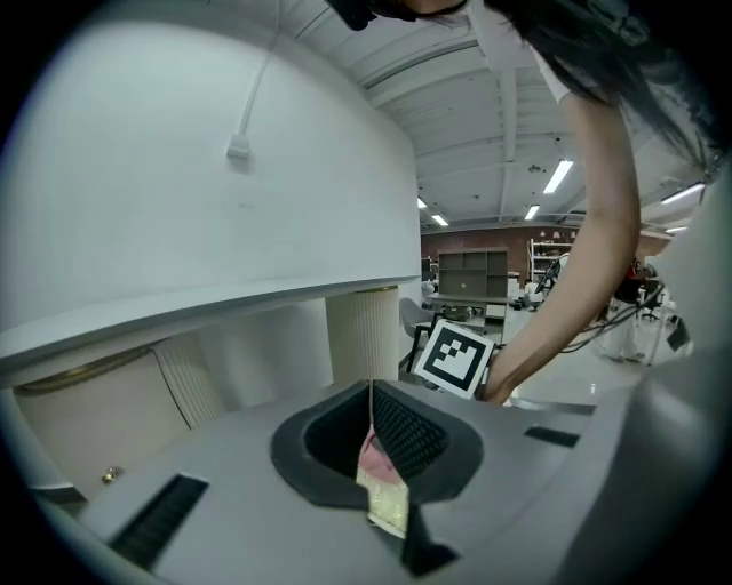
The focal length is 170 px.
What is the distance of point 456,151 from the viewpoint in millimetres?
1966

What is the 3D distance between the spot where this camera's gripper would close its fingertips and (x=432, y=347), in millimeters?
92

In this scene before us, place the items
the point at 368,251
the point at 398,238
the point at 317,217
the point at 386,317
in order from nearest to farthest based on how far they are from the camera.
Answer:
the point at 386,317 → the point at 317,217 → the point at 368,251 → the point at 398,238

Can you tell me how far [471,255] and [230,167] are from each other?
7.800 ft

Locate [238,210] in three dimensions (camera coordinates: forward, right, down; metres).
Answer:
(0.567, -0.524, -0.341)

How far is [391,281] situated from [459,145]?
2811mm

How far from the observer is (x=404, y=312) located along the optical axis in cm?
150.4

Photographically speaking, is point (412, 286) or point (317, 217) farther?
point (412, 286)

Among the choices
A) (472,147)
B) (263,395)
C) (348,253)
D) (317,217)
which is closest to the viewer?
(263,395)

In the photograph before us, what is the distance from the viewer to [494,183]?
2.64m

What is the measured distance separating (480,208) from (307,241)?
511.6cm

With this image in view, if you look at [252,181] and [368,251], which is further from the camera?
[368,251]

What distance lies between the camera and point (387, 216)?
1.42m

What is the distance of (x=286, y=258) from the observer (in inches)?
30.15

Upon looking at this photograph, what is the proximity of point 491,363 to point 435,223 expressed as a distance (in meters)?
5.66

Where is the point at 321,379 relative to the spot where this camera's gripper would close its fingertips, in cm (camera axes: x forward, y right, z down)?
(84.4, -27.7, 46.6)

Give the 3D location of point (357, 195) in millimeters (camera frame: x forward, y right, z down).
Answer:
(1112, -65, -692)

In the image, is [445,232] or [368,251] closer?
[368,251]

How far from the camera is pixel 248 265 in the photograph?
2.066 feet

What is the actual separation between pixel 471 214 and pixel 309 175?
5.34 m

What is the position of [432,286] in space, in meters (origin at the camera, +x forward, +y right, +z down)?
(4.051, 1.625, -0.189)

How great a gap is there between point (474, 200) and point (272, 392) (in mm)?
5110

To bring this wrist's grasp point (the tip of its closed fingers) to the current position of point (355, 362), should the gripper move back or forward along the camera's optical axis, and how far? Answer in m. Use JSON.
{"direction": "forward", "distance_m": 0.468}

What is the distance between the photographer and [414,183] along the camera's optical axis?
6.214ft

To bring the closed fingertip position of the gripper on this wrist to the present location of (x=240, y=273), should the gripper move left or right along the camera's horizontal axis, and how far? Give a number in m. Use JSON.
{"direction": "left", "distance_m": 0.520}

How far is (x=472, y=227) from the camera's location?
4725 mm

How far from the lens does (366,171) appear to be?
116.5 cm
